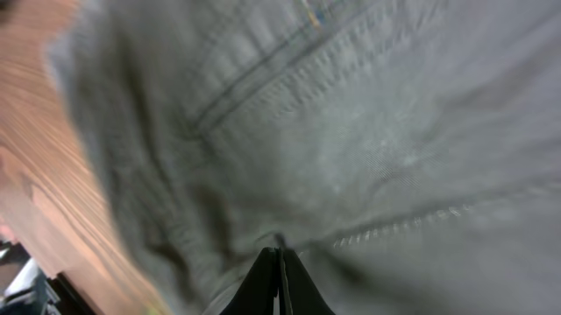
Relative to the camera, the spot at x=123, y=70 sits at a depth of 19.9 centimetres.
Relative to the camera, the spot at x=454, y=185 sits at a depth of 9.9 centimetres.
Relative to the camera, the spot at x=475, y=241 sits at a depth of 9.9 centimetres.
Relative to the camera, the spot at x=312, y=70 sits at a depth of 12.1 centimetres.
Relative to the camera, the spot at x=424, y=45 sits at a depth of 9.3 centimetres.
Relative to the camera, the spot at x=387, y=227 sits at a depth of 11.9 centimetres.
